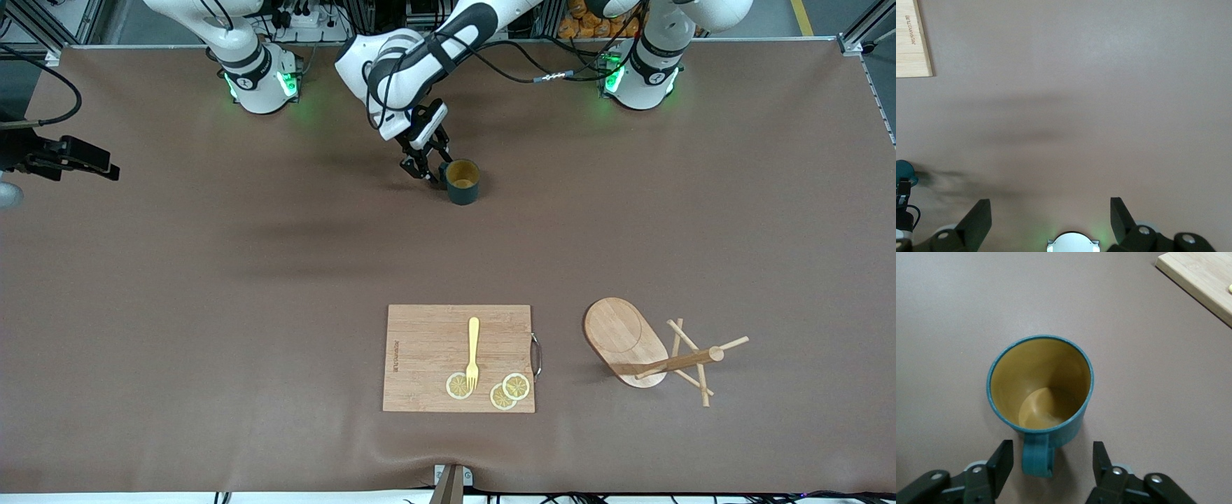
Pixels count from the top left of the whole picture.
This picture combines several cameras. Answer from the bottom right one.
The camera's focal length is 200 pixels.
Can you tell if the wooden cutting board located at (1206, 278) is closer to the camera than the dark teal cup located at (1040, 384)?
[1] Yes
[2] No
[2]
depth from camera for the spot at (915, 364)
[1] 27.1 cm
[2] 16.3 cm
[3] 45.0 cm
[1]
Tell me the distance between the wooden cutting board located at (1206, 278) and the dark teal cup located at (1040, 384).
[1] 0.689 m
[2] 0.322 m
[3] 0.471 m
[2]
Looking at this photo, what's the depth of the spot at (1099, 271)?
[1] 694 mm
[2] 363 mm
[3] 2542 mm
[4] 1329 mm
[2]
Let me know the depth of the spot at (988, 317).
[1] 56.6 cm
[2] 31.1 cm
[2]
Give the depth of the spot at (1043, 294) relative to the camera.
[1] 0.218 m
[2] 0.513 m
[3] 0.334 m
[3]
